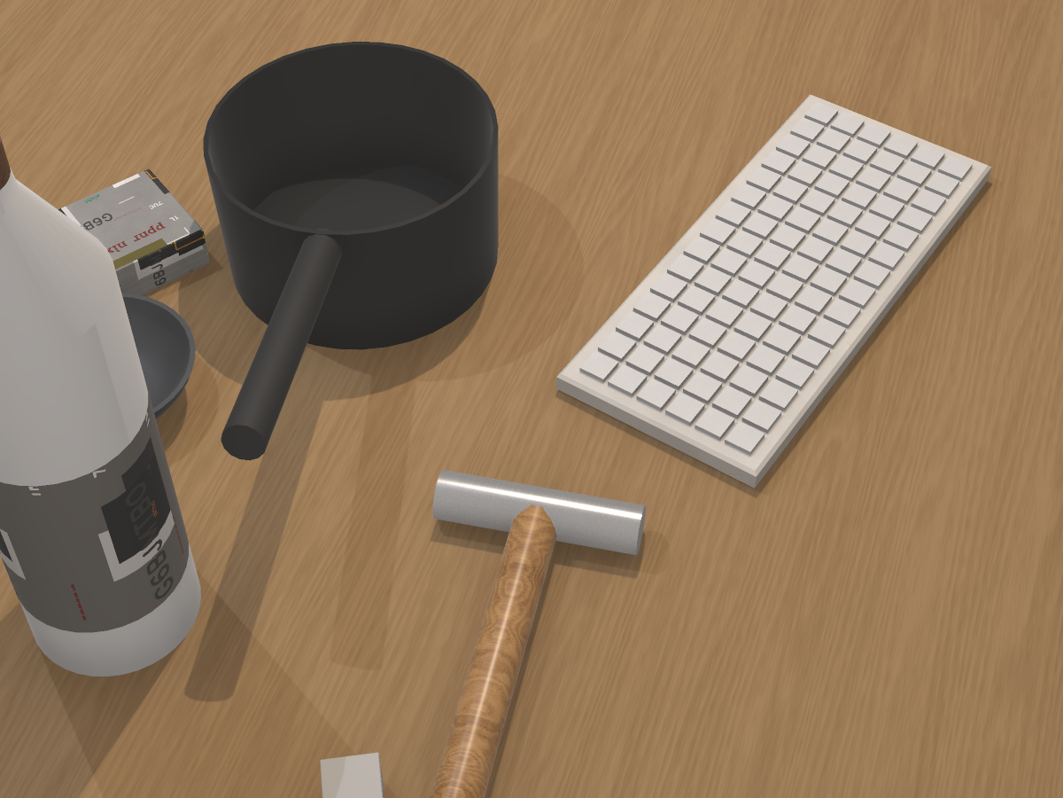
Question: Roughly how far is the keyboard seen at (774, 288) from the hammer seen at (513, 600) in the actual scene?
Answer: roughly 27.3 cm

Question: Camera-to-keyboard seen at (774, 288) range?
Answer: 102.6 cm.

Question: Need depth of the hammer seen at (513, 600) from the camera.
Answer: It's 87.2 cm away.

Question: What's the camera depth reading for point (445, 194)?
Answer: 110.2 cm or so.

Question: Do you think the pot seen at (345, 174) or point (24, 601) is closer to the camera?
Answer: It looks like point (24, 601) is nearer.

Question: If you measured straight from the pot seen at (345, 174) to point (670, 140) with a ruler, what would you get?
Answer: The distance is about 21.3 cm.

